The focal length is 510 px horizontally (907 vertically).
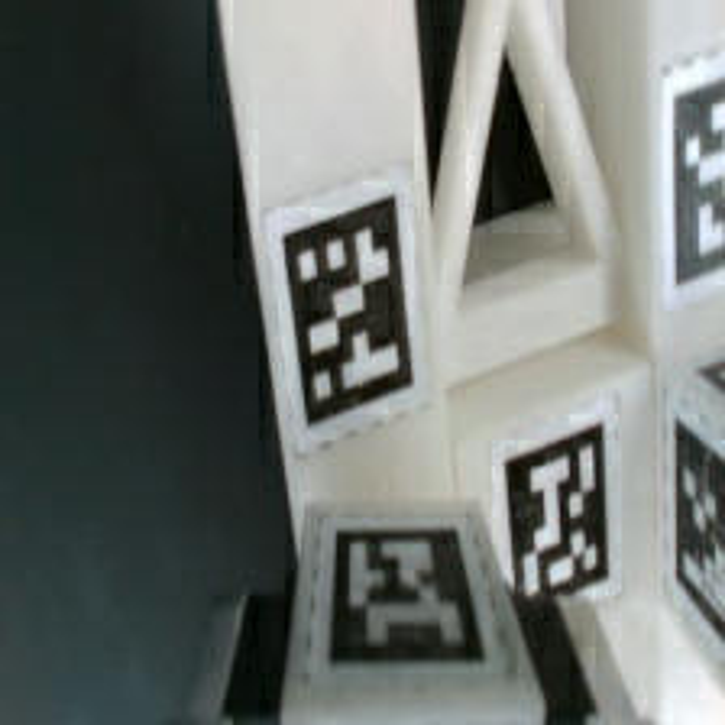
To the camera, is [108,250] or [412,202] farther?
[108,250]

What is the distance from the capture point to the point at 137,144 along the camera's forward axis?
175mm

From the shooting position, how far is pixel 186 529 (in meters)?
0.201

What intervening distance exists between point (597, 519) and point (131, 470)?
0.164 m

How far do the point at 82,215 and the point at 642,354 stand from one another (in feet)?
0.565

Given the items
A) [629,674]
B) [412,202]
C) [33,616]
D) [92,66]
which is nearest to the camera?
[412,202]

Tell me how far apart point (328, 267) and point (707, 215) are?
0.069m

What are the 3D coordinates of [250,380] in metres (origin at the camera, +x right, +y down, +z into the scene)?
(-0.044, 0.005, 0.194)

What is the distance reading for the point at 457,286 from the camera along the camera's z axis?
0.320ft

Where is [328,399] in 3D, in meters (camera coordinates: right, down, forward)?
(-0.007, 0.004, 0.090)

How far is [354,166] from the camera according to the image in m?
0.084

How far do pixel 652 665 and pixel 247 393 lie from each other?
0.140 meters

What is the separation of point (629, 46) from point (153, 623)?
0.645ft

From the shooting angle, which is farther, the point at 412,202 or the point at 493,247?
the point at 493,247

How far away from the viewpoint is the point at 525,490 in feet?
0.321

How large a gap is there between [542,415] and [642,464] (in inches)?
0.84

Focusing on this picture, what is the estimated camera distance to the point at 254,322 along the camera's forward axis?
19.1 centimetres

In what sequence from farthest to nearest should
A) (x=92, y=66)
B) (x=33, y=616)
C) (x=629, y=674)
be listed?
(x=33, y=616)
(x=92, y=66)
(x=629, y=674)

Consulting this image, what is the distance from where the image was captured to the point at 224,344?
19.1 cm

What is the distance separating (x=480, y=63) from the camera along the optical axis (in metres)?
0.092

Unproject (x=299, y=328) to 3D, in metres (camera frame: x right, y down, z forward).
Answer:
(-0.012, -0.003, 0.087)

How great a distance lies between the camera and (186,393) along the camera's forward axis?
19.2 cm
